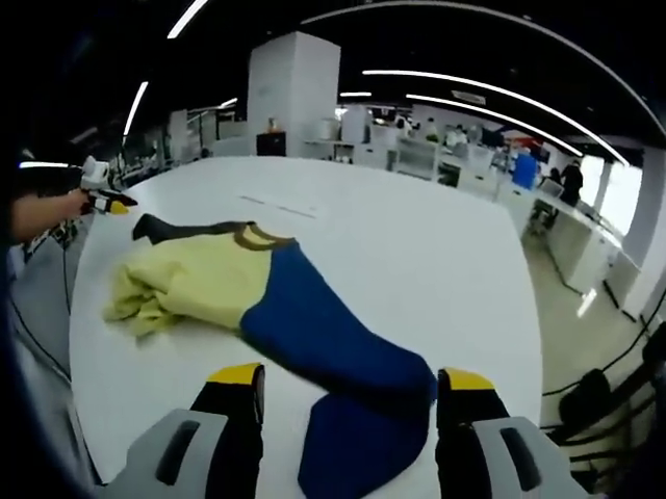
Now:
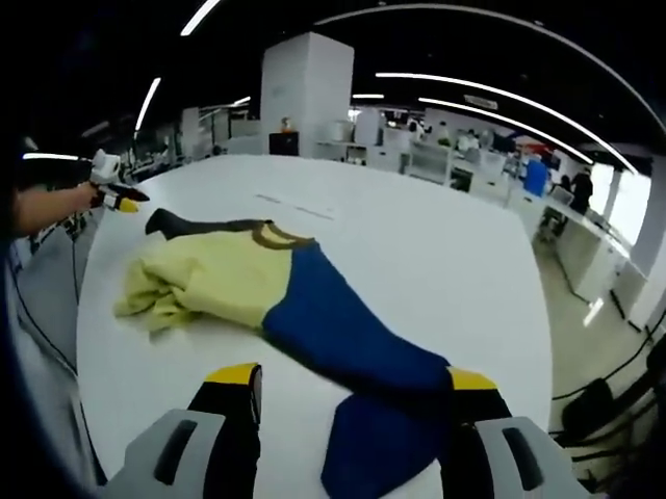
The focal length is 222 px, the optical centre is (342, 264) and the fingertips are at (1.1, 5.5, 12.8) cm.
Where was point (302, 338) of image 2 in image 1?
[278, 338]
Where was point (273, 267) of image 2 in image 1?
[253, 268]
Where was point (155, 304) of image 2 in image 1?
[140, 308]
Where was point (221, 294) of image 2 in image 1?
[202, 297]
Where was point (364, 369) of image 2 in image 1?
[341, 369]
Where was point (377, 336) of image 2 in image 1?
[353, 334]
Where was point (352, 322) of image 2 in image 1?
[328, 321]
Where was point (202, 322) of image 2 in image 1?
[184, 325]
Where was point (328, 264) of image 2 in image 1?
[307, 263]
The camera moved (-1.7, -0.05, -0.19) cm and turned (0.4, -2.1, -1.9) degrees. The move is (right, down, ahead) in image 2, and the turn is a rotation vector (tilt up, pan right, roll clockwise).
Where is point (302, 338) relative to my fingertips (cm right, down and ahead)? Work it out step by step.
In image 1: (278, 338)
Lens distortion: too large to triangulate
Depth ≈ 19.2 cm
Right of the camera ≈ -3.7 cm
Down from the camera ≈ 6.7 cm
Offset = (right, down, depth) - fingertips = (-3.7, 6.7, 19.2) - (1.1, 5.5, 12.8) = (-4.8, 1.2, 6.4) cm
Would the fingertips close on that exact spot? no
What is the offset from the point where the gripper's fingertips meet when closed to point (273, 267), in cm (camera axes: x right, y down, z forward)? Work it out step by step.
In image 1: (253, 268)
Lens distortion: too large to triangulate
Depth ≈ 29.5 cm
Right of the camera ≈ -9.6 cm
Down from the camera ≈ 0.4 cm
Offset = (right, down, depth) - fingertips = (-9.6, 0.4, 29.5) - (1.1, 5.5, 12.8) = (-10.7, -5.1, 16.7) cm
Would the fingertips close on that exact spot? no
